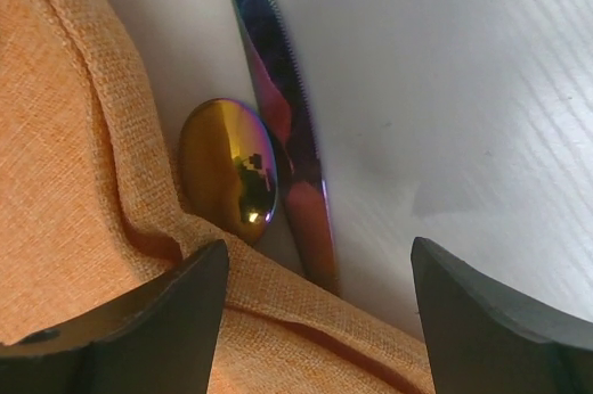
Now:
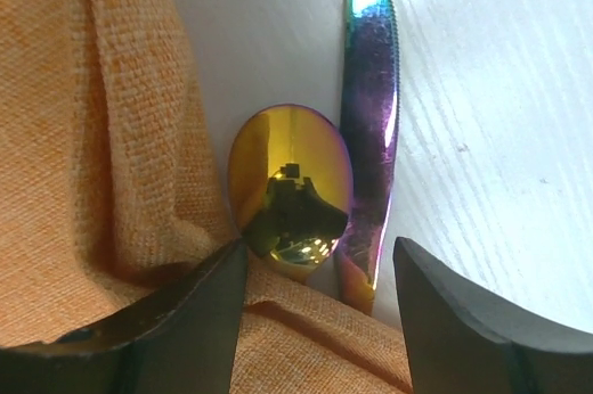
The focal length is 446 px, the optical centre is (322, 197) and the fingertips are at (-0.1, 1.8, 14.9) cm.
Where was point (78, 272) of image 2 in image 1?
[106, 241]
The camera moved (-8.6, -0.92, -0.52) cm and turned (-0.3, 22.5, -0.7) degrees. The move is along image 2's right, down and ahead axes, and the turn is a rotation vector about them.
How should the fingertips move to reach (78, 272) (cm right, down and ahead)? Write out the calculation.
Match in image 1: (106, 241)
Lens distortion: small
Without the rotation = (106, 241) rotated by (0.3, -22.5, 0.7) degrees = (-180, 249)
Parallax in x = -180 - 78 = -258 px
Pixels from centre = -180 - 322 = -502 px
Depth = (focal length · move right - pixels from centre · move ahead) / parallax = (446 · (-8.6) - (-502) · (-0.52)) / (-258) = (-3835.6 - 261.04) / (-258) = -4096.64 / (-258) = 15.9 cm
Right of the camera = (x - centre x) · depth / focal length = (78 - 322) · 15.9 / 446 = -8.7 cm
Down from the camera = (y - centre y) · depth / focal length = (272 - 197) · 15.9 / 446 = 2.7 cm
From the fingertips = (right, down, depth) - fingertips = (-8.7, 2.7, 15.9) - (-0.1, 1.8, 14.9) = (-8.6, 0.9, 1.0) cm
Would closing now pinch that exact spot? no
